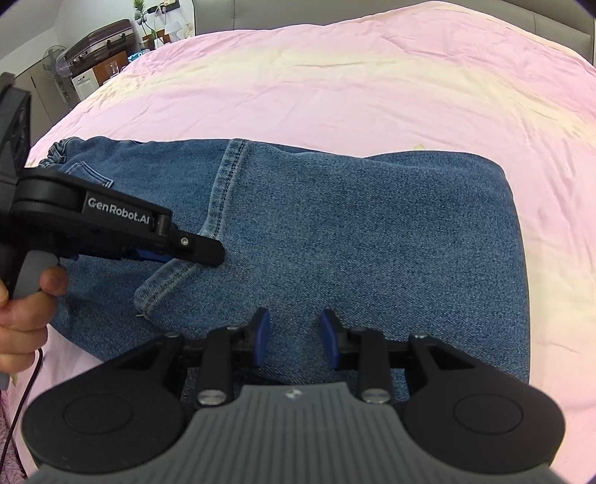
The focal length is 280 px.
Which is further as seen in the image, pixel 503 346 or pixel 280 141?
pixel 280 141

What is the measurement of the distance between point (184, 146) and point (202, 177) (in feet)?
0.323

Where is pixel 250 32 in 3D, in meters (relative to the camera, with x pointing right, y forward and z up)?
(-0.158, 0.692, 0.710)

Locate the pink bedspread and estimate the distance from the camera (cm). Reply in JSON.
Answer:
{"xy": [335, 75], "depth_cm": 40.6}

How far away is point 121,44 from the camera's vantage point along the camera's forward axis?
1.153 metres

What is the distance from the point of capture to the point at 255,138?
11.72 inches

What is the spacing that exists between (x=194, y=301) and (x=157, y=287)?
0.026 m

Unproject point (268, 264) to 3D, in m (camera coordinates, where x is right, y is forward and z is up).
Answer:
(-0.016, 0.142, -0.007)

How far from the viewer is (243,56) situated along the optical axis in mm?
552

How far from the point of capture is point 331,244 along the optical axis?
0.139m

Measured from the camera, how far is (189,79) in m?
0.510

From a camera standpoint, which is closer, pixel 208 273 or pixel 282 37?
pixel 208 273

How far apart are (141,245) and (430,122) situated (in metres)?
0.334

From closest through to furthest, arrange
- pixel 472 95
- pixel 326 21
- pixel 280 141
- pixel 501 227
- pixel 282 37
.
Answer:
pixel 501 227, pixel 280 141, pixel 472 95, pixel 282 37, pixel 326 21

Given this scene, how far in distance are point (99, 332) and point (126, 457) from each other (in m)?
0.146

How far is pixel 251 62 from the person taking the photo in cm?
51.0

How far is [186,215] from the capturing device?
0.598 feet

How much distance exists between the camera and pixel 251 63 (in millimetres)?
506
